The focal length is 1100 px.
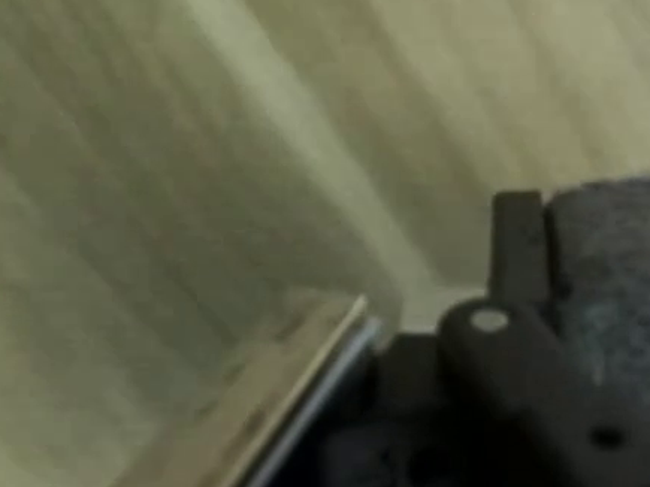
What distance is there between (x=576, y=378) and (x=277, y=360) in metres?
0.03

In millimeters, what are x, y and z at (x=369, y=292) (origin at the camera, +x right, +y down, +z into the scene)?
(13, 13, 302)

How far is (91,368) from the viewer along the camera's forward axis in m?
0.33

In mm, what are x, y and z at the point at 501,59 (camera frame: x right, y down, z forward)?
(43, -45, 264)

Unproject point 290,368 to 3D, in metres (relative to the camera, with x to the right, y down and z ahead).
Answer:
(-0.003, 0.013, 0.117)

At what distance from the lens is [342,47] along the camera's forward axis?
269mm

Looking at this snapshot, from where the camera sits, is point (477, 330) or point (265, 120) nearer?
point (477, 330)

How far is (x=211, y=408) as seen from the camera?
113mm

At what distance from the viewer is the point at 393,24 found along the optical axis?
26.4 cm

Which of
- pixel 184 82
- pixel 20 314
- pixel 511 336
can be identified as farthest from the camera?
pixel 20 314

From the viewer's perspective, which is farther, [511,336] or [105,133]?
[105,133]

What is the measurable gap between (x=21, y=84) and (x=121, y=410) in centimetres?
10.0

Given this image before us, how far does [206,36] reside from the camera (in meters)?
0.27

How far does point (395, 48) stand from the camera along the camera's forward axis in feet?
0.88

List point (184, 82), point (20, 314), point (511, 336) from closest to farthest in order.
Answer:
point (511, 336)
point (184, 82)
point (20, 314)

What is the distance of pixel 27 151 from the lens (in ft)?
0.97

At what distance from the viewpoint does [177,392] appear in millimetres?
328

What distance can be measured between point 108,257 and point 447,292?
0.09m

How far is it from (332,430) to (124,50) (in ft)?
0.61

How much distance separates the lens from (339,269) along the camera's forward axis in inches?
11.81

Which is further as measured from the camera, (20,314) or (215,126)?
(20,314)

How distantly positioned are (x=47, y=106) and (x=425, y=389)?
191 mm

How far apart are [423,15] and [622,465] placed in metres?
0.19
